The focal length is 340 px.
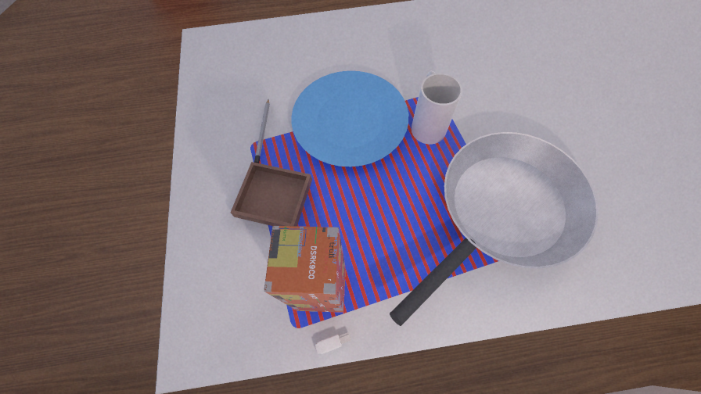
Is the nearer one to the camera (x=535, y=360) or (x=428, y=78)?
(x=428, y=78)

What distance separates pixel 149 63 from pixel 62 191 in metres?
0.866

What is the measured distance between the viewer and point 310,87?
683 millimetres

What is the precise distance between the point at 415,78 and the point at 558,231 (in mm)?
397

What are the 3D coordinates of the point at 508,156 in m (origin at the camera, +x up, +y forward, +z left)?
(0.074, 0.619, -0.289)

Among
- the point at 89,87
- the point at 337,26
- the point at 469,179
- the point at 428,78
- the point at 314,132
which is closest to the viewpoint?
the point at 428,78

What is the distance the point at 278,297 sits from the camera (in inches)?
15.01

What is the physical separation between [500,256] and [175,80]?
2.032 meters

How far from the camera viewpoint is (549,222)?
56.8 centimetres

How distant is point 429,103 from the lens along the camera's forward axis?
54.6cm

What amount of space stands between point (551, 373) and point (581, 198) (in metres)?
1.080

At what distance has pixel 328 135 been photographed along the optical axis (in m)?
0.649

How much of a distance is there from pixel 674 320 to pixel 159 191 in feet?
7.626

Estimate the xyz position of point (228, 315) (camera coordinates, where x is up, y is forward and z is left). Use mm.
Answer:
(-183, 524, 189)

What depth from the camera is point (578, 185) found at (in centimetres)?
56.4

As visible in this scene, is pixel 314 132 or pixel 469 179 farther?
pixel 314 132

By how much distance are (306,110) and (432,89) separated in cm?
24.2

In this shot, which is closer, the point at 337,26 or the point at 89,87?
the point at 337,26

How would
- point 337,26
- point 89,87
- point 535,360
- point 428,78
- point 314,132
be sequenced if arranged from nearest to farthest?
point 428,78 < point 314,132 < point 337,26 < point 535,360 < point 89,87

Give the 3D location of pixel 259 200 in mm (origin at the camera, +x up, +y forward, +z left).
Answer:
(-6, 598, 161)

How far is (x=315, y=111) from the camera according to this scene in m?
0.671

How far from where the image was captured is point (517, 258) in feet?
1.766

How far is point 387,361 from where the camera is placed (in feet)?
4.373
